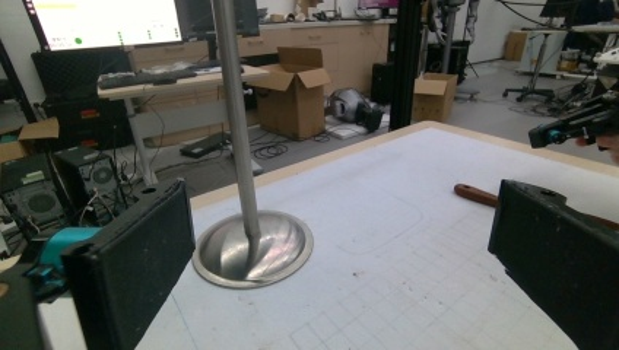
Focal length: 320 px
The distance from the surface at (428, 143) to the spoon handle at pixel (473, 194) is 238 mm.
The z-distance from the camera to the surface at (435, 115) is 2637 mm.
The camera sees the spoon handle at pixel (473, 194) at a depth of 469 mm.
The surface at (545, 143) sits 409 mm from the camera.
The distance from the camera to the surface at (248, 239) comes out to 397 mm.
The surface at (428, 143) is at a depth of 686 mm.
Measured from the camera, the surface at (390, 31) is 3478 mm away.
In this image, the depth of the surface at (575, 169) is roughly 553 mm.
